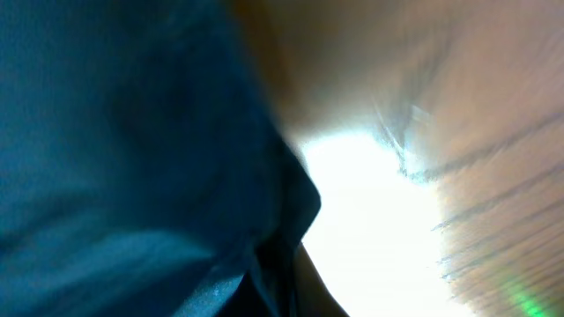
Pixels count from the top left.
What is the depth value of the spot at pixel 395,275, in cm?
The depth is 13.7 cm.
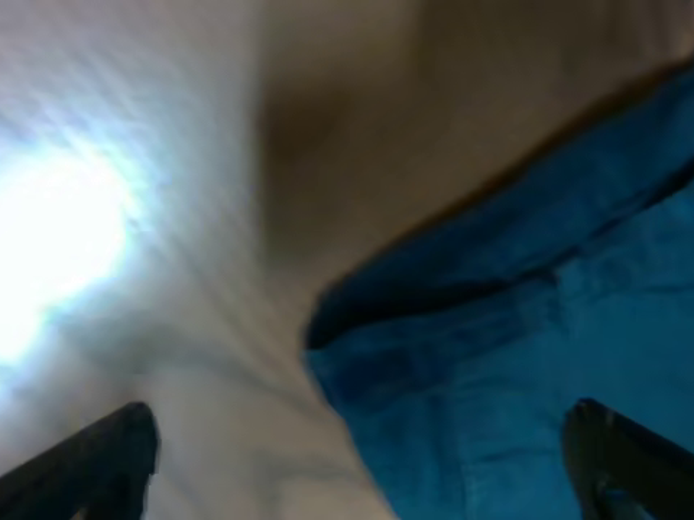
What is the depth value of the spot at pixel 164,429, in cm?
The depth is 19.6 cm.
